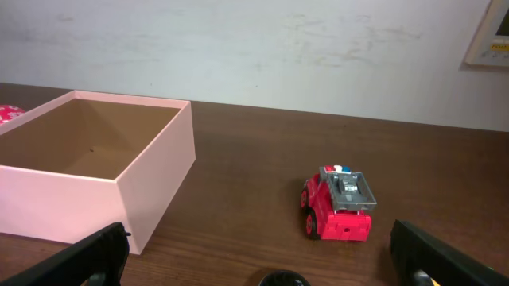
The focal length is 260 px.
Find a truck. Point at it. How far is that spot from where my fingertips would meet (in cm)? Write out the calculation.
Where the fingertips would meet: pixel (251, 236), depth ≈ 9.5 cm
Truck: pixel (336, 195), depth ≈ 26.2 cm
Ahead = object depth - fingertip depth = 26.2 - 9.5 = 16.7 cm
Right of the fingertips ≈ 8.6 cm
Down from the fingertips ≈ 1.9 cm
Distance = √(ahead² + right² + down²) = √(16.7² + 8.6² + 1.9²) = 18.9 cm
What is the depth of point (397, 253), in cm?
9.0
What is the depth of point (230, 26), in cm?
56.3
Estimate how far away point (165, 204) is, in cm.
32.6
